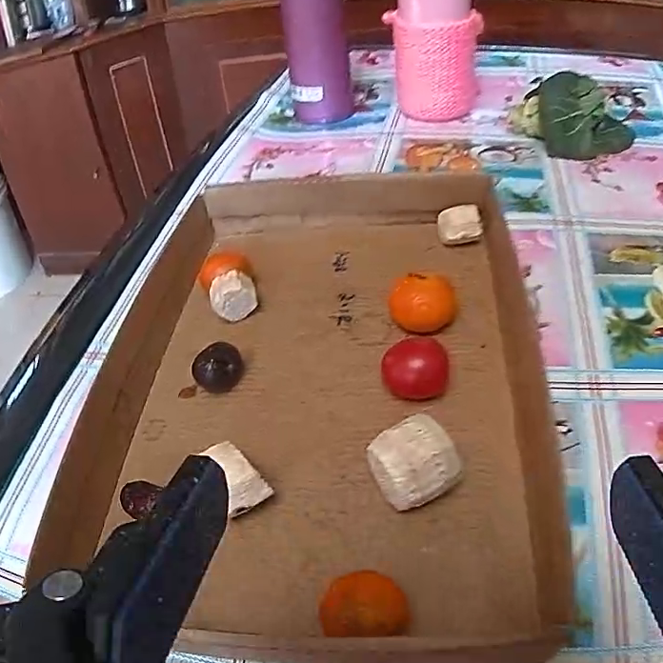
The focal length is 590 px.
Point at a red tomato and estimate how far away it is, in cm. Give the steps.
Pixel: (414, 369)
Edge pixels: (381, 368), (448, 368)
Size in the image = 448 - 381 = 67 px
Real size ~ 3.1 cm
Depth = focal length * real size / size in the image = 590 * 3.1 / 67 = 27.3 cm
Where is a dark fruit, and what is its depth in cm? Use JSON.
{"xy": [219, 365], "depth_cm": 28.2}
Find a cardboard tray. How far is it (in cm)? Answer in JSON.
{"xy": [478, 562], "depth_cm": 21.8}
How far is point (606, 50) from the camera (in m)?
1.28
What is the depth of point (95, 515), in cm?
22.6
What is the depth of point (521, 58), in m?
0.65
